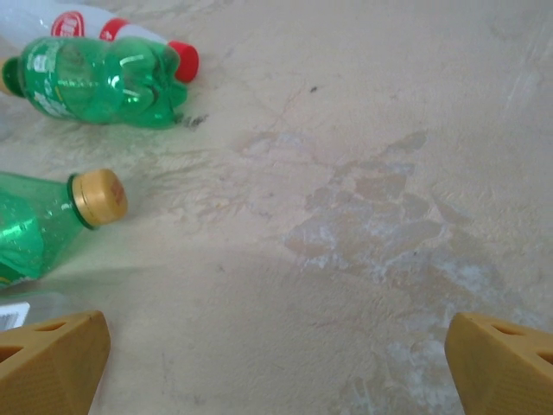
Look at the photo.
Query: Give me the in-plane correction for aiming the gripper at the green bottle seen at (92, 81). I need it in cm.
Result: 12.5 cm left; 4.4 cm up
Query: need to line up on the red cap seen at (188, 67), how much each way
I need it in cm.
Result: 7.5 cm left; 4.8 cm up
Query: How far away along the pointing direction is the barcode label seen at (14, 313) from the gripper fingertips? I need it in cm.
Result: Roughly 3.4 cm
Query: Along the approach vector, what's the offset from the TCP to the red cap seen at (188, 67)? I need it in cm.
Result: Roughly 23.4 cm
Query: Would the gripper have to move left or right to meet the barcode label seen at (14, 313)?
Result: Left
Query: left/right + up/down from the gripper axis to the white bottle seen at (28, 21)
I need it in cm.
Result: 22.8 cm left; 8.4 cm up
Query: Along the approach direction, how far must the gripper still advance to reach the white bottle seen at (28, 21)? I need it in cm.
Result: Roughly 27.9 cm
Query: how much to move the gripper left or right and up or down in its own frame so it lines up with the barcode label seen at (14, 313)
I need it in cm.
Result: 10.8 cm left; 3.0 cm down
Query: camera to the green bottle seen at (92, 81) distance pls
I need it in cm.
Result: Roughly 22.8 cm
